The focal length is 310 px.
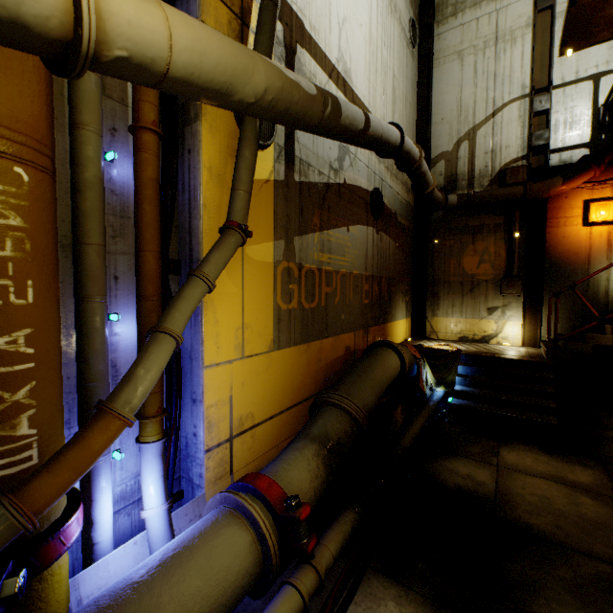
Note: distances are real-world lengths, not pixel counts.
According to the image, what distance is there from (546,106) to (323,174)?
8248 millimetres

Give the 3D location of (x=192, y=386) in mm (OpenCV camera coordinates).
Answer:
(-1436, 1003, 3846)

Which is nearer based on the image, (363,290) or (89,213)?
(89,213)

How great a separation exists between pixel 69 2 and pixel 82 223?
1612 mm

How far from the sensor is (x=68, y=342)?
2.96 meters

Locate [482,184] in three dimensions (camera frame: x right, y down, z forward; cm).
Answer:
(590, -410, 1028)

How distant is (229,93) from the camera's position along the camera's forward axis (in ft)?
8.23

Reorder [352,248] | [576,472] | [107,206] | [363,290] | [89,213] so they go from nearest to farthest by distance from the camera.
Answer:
1. [89,213]
2. [107,206]
3. [576,472]
4. [352,248]
5. [363,290]

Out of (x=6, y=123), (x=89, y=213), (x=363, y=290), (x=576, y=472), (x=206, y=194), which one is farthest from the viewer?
(x=363, y=290)

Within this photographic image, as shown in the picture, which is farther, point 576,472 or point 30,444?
point 576,472

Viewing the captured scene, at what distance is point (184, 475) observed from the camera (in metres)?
4.00

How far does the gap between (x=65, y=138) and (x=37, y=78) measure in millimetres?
758

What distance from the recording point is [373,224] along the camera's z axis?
8.08 meters

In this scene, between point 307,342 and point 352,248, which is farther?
point 352,248

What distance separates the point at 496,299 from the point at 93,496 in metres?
11.3

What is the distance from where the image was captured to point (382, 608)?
282 centimetres

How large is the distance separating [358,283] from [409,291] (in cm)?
450

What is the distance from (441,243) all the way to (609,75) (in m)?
6.04

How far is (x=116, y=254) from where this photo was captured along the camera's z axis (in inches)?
129

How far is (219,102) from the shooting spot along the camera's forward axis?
8.38ft

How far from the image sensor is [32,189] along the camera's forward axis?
2168mm

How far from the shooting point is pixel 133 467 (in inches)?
138

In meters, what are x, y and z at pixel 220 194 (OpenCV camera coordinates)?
(-1.08, -1.41, 3.86)
